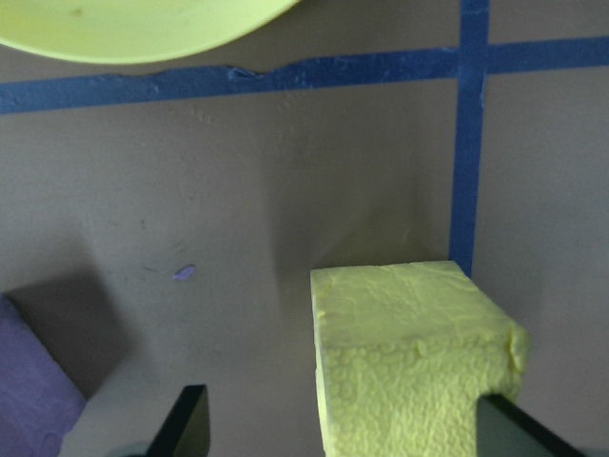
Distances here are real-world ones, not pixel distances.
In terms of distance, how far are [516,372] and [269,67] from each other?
0.402 feet

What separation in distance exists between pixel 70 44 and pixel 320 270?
11.2cm

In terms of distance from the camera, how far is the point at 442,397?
12.6cm

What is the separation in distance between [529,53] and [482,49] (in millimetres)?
17

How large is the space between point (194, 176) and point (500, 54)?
115 millimetres

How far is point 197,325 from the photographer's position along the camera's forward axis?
181mm

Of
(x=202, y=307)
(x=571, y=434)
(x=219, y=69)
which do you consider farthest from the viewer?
(x=571, y=434)

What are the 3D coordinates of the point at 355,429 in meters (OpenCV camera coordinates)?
(0.014, 0.058, 0.127)

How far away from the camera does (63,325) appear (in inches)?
6.98

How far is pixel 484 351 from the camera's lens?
4.84 inches

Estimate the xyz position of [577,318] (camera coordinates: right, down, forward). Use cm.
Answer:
(11.7, 4.0, 19.1)

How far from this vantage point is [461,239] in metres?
0.175

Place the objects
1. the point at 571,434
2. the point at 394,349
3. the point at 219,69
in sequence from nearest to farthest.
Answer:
the point at 394,349, the point at 219,69, the point at 571,434

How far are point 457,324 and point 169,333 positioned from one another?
114 mm

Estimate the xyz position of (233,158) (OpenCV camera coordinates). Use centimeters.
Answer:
(-2.7, -2.5, 15.8)

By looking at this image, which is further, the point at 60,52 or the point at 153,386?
the point at 153,386

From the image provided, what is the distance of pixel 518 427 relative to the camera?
4.61 inches

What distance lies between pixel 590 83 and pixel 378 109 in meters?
0.077

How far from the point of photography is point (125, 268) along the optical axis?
6.71 inches

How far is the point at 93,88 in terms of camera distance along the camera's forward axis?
0.147m

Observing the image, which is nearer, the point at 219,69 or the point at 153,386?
the point at 219,69

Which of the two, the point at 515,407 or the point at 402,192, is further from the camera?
the point at 402,192

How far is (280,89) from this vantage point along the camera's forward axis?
0.495ft
